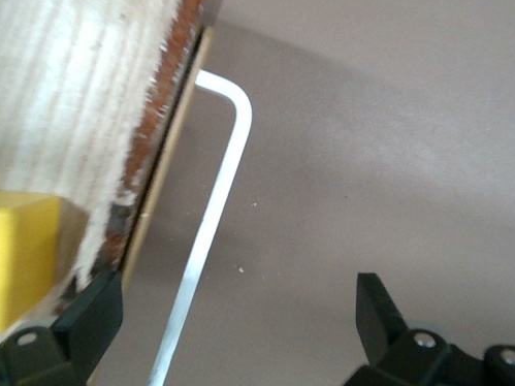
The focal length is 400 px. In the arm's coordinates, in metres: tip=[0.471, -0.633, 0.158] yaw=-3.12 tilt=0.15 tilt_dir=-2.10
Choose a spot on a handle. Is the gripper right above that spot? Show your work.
Handle: at (225, 168)
Going straight down, the gripper lands at: (237, 225)
Gap right in the picture ≈ -0.008 m
Gap up in the picture ≈ 0.047 m
Picture right, in the arm's axes = (cos(yaw), sin(yaw)) = (cos(-3.12), sin(-3.12)) = (-1.000, -0.022)
Picture up, in the arm's axes = (-sin(yaw), cos(yaw)) = (0.022, -1.000)
Move = gap right × picture right + gap up × picture up = -0.008 × (-1.000, -0.022) + 0.047 × (0.022, -1.000) = (0.009, -0.047) m
Target = tip + move = (0.471, -0.633) + (0.009, -0.047) = (0.480, -0.680) m
Distance to move = √(0.009² + (-0.047)²) = 0.048 m
Lined up (within 0.02 m)? 0.048 ≥ 0.02, so no
